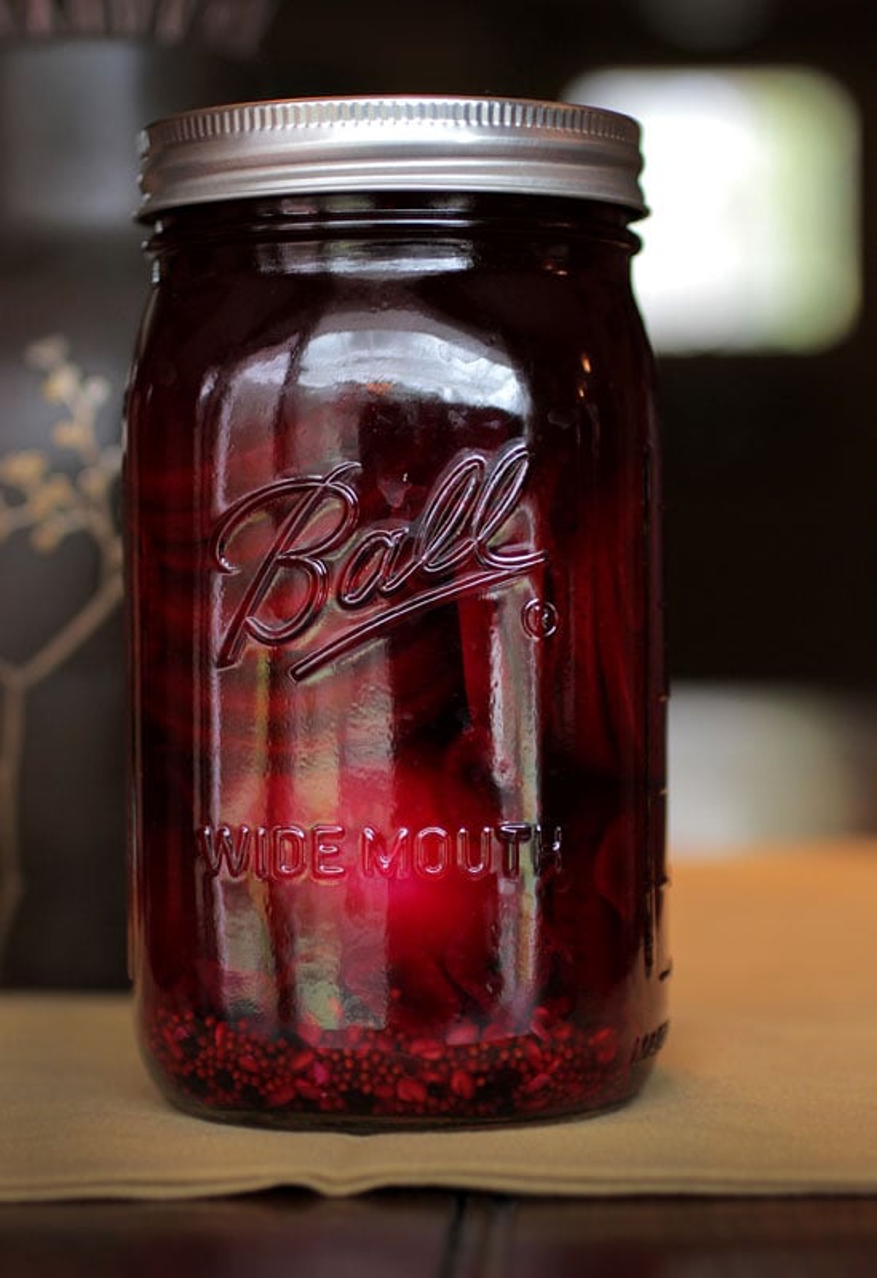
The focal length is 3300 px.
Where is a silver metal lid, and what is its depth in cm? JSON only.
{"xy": [388, 149], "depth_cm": 56.2}
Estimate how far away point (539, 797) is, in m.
0.574
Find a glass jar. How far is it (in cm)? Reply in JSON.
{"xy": [398, 619], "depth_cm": 56.4}
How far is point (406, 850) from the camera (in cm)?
56.8
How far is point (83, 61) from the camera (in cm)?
69.4
